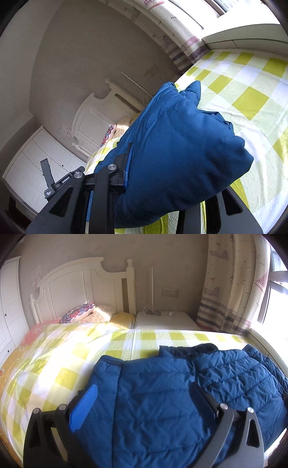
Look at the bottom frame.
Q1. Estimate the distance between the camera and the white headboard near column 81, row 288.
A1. 88.2cm

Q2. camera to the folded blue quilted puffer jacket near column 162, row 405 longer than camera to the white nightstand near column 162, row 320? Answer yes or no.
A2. no

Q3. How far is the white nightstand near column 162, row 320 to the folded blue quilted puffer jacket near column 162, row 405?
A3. 81.7cm

